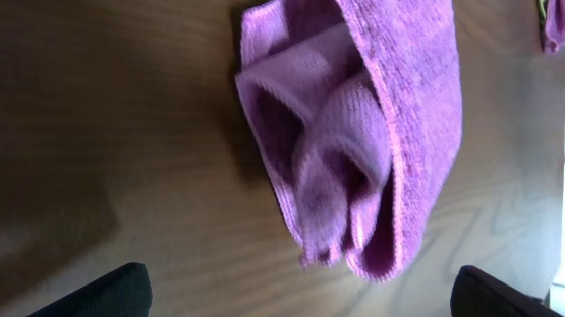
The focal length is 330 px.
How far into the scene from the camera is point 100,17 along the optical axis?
0.360ft

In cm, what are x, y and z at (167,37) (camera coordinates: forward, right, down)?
(12.4, -4.2, -4.5)

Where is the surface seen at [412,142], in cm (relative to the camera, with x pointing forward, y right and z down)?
(12.6, 5.1, -0.6)

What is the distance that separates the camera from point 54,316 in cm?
6.4

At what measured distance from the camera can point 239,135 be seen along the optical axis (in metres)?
0.146

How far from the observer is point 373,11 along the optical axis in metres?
0.108

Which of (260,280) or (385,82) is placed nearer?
(385,82)

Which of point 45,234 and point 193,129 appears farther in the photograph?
point 193,129

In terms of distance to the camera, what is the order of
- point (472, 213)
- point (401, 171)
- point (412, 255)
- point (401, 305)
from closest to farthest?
point (401, 171) < point (412, 255) < point (401, 305) < point (472, 213)

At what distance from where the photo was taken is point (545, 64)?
581 mm

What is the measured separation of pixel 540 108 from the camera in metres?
0.566

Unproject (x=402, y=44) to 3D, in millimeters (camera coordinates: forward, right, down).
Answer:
(123, 45, -43)

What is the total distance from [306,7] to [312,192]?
0.091 meters

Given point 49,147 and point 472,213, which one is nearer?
point 49,147

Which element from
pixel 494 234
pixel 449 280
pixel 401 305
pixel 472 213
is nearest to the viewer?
pixel 401 305

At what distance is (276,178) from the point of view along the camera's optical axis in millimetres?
148

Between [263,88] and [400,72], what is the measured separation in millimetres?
52

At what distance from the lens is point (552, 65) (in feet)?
2.086

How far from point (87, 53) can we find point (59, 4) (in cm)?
1.5

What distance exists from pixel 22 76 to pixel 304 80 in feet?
0.286

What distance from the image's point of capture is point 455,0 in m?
0.299

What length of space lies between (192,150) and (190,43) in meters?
0.042

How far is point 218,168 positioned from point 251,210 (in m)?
0.027
